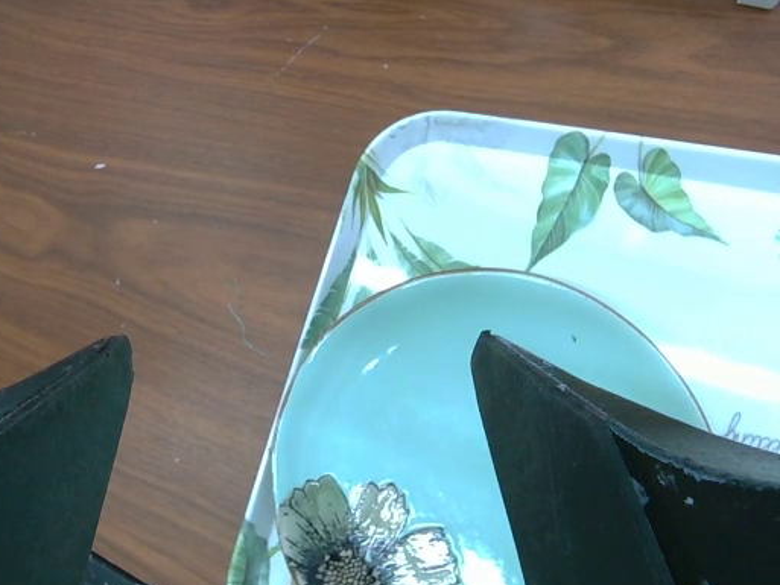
the floral tray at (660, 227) lateral side vs the fingertips: right
the pale green plate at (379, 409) approach depth from the jaw tips (cm): 6.0
sideways move to the pale green plate (cm): right: 3.9
remaining end effector advance to the floral tray (cm): 12.1
